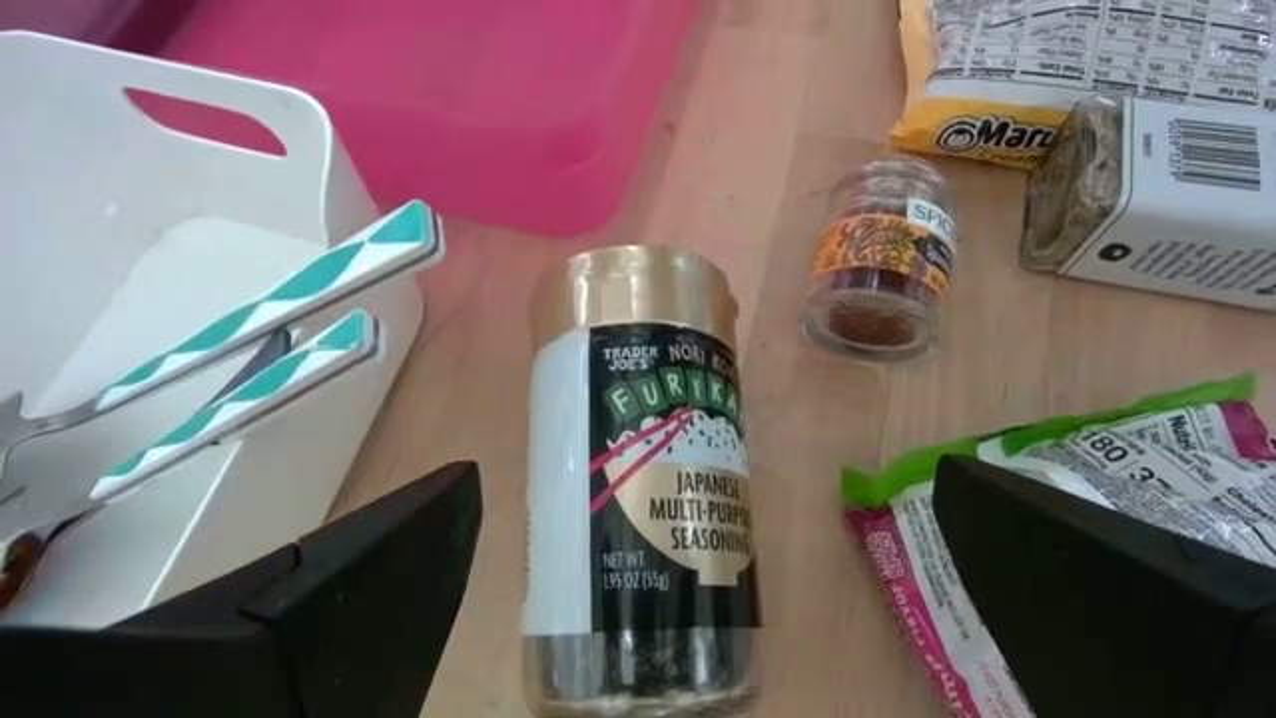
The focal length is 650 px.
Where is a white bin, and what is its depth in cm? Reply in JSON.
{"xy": [120, 260], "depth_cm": 24.4}
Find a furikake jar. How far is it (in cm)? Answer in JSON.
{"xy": [648, 479], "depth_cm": 14.4}
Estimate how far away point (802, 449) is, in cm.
20.2
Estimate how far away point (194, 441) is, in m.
0.154
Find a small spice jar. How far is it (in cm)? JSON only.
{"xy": [876, 260], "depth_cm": 18.1}
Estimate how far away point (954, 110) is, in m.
0.214
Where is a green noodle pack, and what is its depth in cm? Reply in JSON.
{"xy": [1117, 479], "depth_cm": 15.9}
